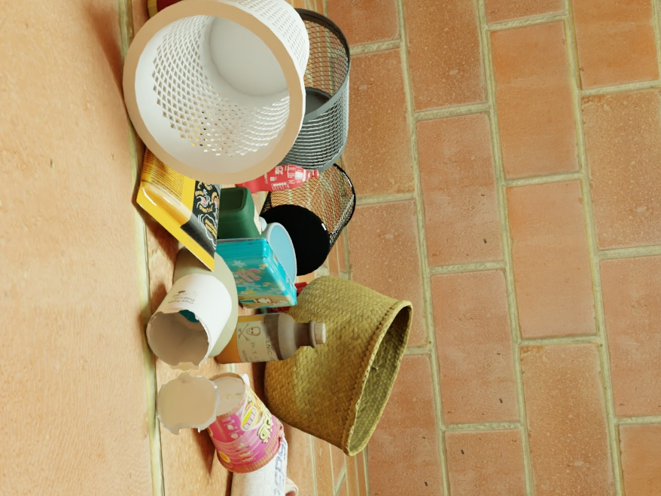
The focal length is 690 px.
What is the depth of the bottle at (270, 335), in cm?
98.3
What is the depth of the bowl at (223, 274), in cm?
90.1
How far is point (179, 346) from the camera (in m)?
0.73
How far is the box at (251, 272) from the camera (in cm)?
106.0
